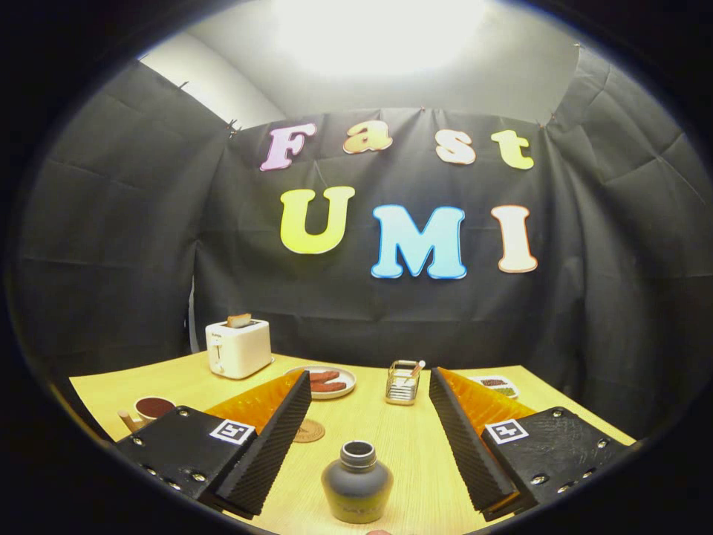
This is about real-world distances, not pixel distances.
What distance separates point 356,313 from point 376,363? Reply in plain English. Answer: Point 356,313 and point 376,363 are 225 millimeters apart.
Which one is more distant from the lens: point 466,295 or point 407,134? Reply in plain English. Answer: Comparing how far point 466,295 and point 407,134 are from the camera, the farther is point 407,134.
Point 376,363 and point 329,425: which one is nearer to the camera? Reply in plain English. Answer: Checking point 376,363 against point 329,425, the one with less depth is point 329,425.
